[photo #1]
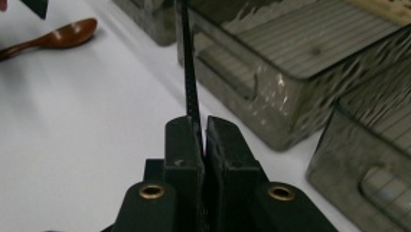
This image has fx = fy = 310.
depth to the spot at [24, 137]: 10 inches
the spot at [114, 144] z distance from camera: 10 inches
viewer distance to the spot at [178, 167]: 3 inches
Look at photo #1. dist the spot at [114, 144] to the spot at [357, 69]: 8 inches
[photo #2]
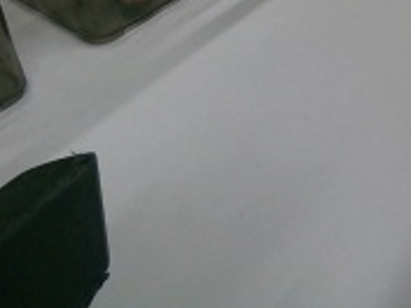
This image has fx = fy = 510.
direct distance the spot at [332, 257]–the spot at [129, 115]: 4 inches
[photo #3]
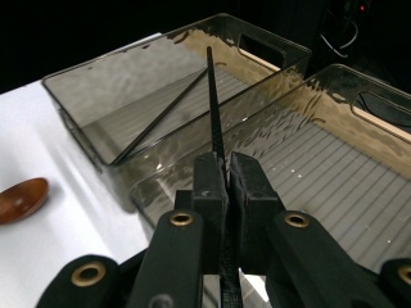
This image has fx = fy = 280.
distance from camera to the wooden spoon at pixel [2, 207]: 10 inches
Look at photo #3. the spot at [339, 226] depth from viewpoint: 10 inches
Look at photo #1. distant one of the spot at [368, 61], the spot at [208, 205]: the spot at [368, 61]
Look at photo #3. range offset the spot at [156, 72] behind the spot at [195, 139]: 5 inches
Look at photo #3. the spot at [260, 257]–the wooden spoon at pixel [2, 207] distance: 11 inches
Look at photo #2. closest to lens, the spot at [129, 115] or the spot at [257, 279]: the spot at [257, 279]
